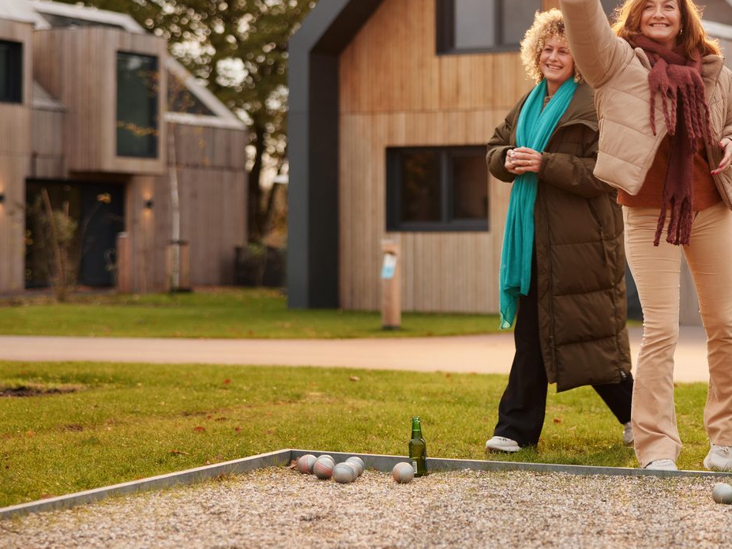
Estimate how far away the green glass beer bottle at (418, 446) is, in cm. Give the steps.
Endpoints: (415, 416), (418, 476)
Actual size ≈ 24.3 cm
Size in pixels = √((418 − 415)² + (476 − 416)²) = 60 px
Focal length ≈ 1410 px
Depth = focal length × actual size ÷ size in pixels = 1410 × 24.3 ÷ 60 = 571.0 cm
